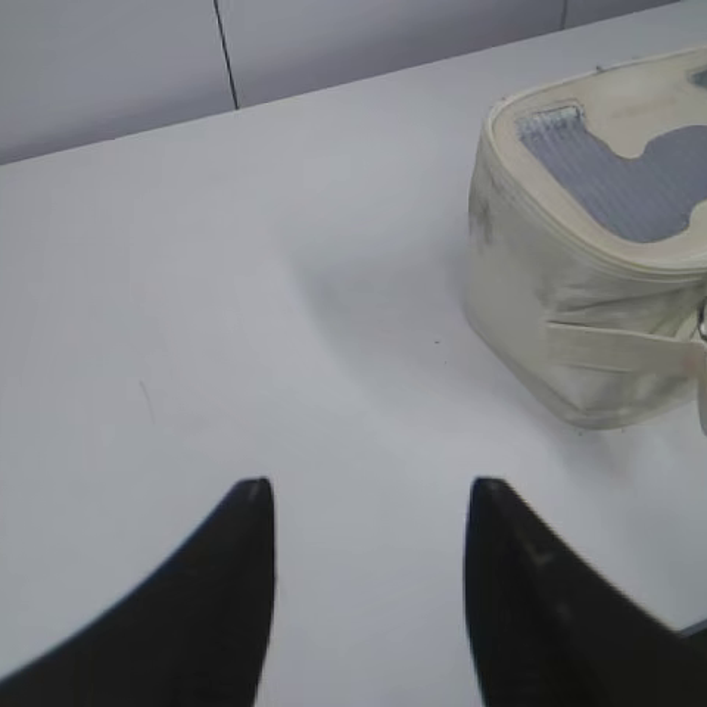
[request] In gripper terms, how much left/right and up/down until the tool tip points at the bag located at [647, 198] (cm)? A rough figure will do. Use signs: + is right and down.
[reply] [+14, -1]
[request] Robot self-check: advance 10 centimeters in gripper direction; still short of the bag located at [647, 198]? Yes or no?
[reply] yes
